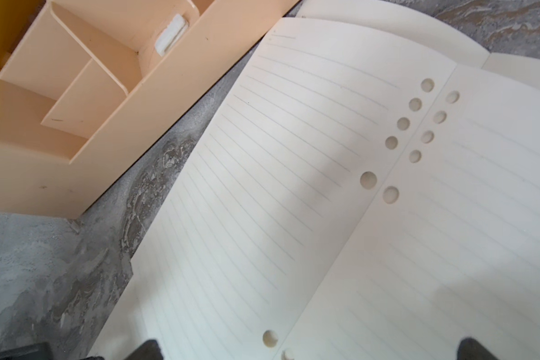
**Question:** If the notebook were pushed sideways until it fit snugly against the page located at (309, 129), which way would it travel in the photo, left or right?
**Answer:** left

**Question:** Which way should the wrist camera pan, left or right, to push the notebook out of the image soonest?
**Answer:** left

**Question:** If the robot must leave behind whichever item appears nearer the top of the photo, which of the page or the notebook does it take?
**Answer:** the notebook

